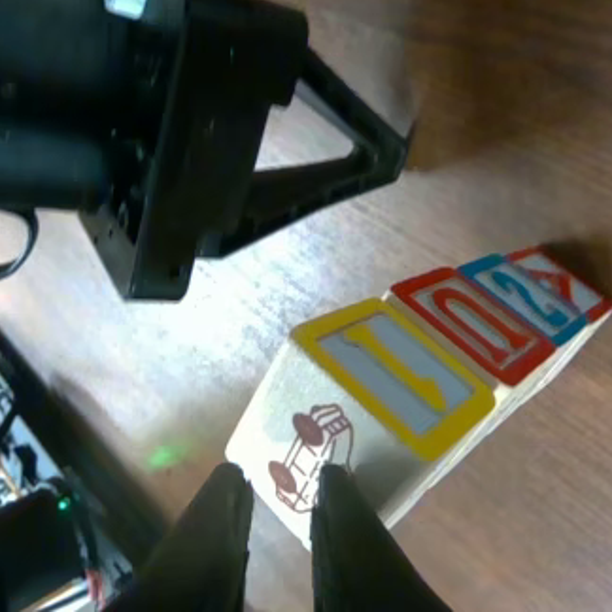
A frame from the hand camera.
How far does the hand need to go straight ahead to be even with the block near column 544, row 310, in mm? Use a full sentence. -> The axial distance from the jaws to the block near column 544, row 310 is 65 millimeters.
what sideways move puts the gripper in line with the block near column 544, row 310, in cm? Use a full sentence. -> To be in line with the block near column 544, row 310, the fingertips should slide 6.7 centimeters to the right.
